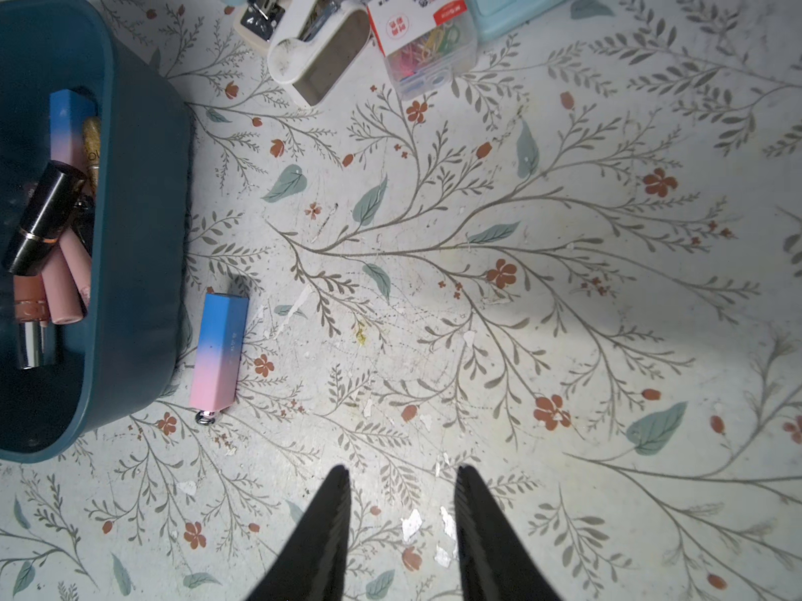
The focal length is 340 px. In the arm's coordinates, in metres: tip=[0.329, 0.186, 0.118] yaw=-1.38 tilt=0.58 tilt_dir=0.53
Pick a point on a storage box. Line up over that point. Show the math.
Storage box: at (22, 48)
Spot straight below the gripper: (447, 401)
Error right in the image ≈ -0.243 m
Error up in the image ≈ 0.192 m
Image right, in the arm's axes = (cos(yaw), sin(yaw)) = (cos(-1.38), sin(-1.38)) = (0.190, -0.982)
Image up, in the arm's axes = (-sin(yaw), cos(yaw)) = (0.982, 0.190)
Move = error right × image right + error up × image up = -0.243 × (0.190, -0.982) + 0.192 × (0.982, 0.190) = (0.142, 0.275) m
Goal = tip + move = (0.329, 0.186) + (0.142, 0.275) = (0.471, 0.461) m
Distance to move = √(0.142² + 0.275²) = 0.309 m
Lined up before moving (within 0.02 m)? 0.309 ≥ 0.02, so no
